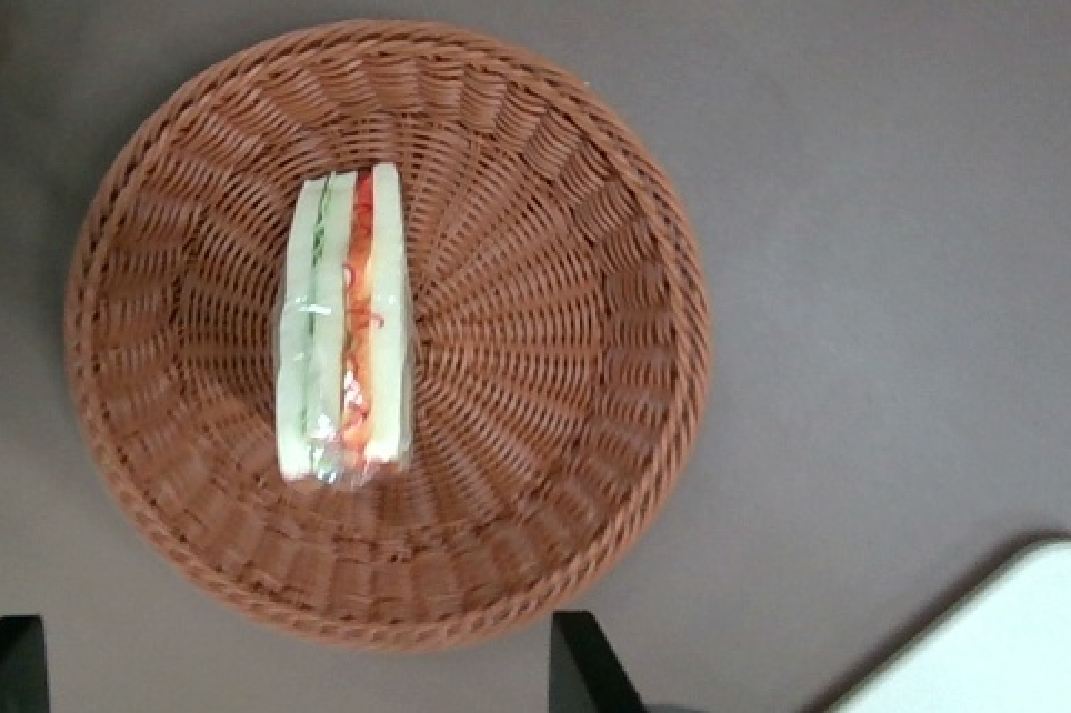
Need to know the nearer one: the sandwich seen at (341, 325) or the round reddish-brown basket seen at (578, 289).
the sandwich
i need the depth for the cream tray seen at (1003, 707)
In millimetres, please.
~468 millimetres
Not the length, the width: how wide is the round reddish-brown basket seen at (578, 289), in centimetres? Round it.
~29 centimetres
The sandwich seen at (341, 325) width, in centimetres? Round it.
~5 centimetres
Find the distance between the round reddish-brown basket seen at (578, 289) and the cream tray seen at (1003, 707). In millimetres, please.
~334 millimetres
